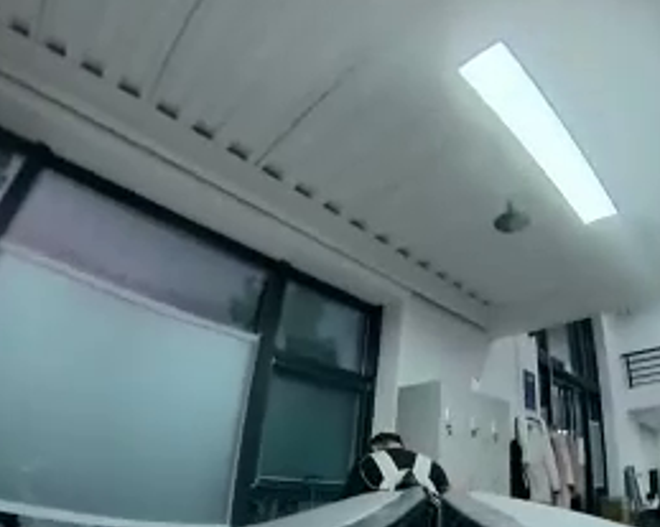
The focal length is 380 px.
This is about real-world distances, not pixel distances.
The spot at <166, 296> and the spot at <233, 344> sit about 0.49 m from each other.
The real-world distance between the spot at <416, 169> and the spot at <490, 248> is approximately 0.97 m.
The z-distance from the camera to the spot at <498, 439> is 2.51 m.
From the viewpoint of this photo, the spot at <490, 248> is 2.72 m away.
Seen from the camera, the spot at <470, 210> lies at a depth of 2.40 m.
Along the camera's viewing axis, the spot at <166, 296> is 2.34 m out.
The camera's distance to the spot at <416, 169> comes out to 2.21 m.
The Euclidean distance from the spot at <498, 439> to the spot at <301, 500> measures 1.48 m.
